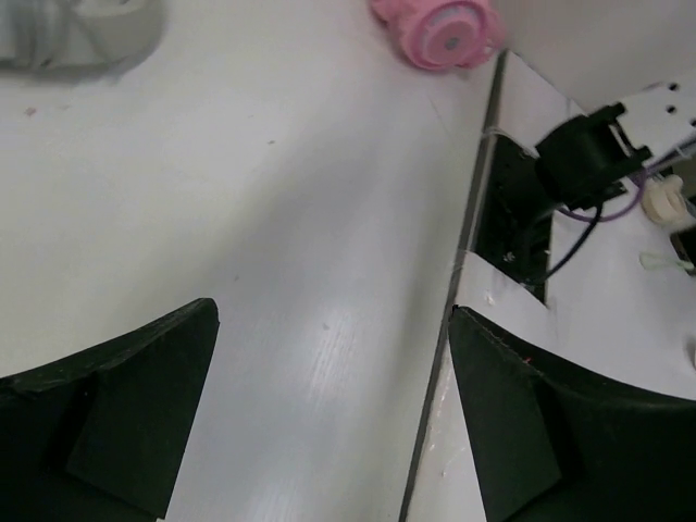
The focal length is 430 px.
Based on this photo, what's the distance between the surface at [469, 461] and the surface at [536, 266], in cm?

around 25.3 cm

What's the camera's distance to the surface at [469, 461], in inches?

around 14.3 in

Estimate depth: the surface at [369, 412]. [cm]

around 33.9 cm

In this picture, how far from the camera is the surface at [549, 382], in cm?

around 8.0 cm

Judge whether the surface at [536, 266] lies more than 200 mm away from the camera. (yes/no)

yes

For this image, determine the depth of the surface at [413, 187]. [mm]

around 454 mm

